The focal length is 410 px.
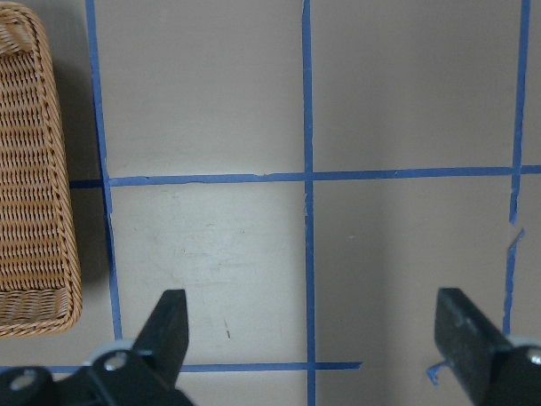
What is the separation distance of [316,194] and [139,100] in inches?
9.06

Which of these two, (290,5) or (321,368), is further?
(321,368)

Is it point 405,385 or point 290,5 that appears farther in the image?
point 405,385

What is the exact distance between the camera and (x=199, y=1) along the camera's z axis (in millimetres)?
457

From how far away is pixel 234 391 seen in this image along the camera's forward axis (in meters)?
0.501

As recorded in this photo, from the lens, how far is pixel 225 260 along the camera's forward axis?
486 millimetres

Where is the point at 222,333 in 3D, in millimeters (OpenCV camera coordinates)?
(-57, 156, 495)

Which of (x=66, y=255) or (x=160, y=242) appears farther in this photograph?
(x=160, y=242)

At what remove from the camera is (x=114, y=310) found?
0.496 meters

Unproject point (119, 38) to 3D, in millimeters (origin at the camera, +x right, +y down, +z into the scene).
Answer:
(-171, -186, 464)

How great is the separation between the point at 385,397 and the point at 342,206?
9.36 inches

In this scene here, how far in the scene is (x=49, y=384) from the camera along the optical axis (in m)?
0.095

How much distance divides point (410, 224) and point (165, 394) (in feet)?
1.411

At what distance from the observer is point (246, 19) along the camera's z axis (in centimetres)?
45.8

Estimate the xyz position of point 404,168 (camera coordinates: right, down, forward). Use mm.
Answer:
(154, -40, 470)

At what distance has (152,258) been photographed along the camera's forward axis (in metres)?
0.489

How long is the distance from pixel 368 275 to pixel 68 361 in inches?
14.80

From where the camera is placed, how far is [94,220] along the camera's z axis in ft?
1.597

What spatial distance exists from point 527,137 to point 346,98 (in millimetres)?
213

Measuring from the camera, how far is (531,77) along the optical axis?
1.501 ft

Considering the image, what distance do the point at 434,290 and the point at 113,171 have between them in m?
0.401
